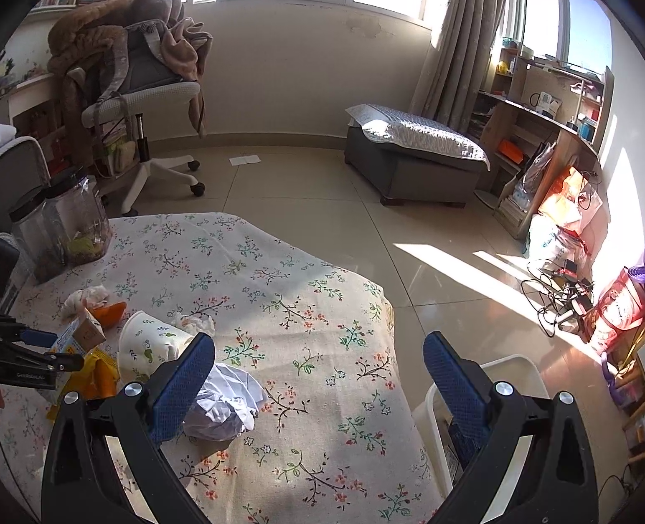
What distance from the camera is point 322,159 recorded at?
143.7 centimetres

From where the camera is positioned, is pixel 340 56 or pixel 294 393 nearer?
pixel 294 393

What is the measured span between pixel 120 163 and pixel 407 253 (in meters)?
1.676

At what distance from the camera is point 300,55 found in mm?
1202

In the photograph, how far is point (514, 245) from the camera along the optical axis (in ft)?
3.486

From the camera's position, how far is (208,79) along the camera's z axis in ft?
3.958

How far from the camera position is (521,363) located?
11.15 inches

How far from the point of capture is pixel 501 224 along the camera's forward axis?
120.4cm

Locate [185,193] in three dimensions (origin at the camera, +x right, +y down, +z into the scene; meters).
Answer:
(-0.611, -0.310, 1.011)

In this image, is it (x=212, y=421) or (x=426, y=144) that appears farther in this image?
(x=426, y=144)

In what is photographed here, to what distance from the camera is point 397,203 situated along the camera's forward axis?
1.132 m

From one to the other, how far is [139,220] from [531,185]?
1.562 meters

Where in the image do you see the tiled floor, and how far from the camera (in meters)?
(320, 187), 1.163 meters

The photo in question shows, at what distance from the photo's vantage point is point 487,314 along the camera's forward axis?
0.695 metres

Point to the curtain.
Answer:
(458, 46)

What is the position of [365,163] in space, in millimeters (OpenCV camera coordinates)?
(211, -485, 1196)

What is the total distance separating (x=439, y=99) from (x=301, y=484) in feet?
5.983

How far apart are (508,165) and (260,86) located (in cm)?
167.6

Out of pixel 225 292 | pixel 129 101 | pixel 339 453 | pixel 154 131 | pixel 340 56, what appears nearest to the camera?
pixel 339 453
